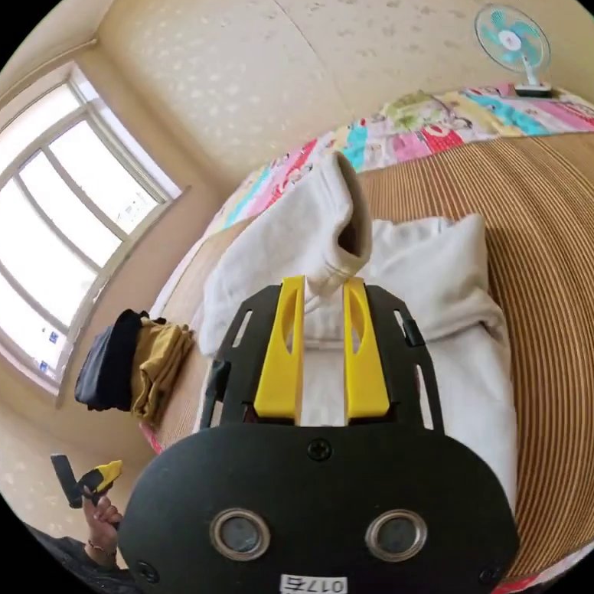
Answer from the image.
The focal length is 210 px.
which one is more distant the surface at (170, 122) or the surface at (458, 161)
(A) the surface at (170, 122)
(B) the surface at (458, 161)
(A)
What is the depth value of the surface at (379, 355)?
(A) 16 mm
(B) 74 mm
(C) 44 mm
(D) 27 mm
(B)
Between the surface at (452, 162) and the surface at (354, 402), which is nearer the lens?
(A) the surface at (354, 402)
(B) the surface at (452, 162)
(A)
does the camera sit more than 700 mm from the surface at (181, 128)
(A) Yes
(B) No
(A)
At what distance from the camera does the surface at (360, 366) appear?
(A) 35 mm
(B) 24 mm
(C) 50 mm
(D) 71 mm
(D)
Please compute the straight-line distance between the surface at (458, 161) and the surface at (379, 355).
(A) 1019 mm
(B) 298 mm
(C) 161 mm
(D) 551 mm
(D)
